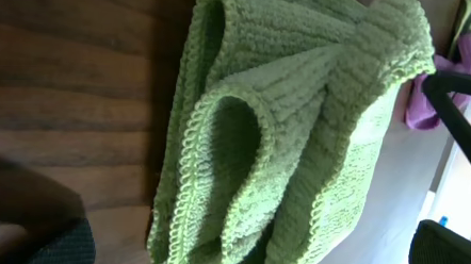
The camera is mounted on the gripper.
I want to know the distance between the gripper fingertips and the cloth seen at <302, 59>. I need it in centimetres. 5.3 cm.
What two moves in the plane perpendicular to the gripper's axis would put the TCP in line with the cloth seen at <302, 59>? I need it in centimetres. 1.7 cm right, 4.2 cm up.
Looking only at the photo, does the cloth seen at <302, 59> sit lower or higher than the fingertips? Higher.
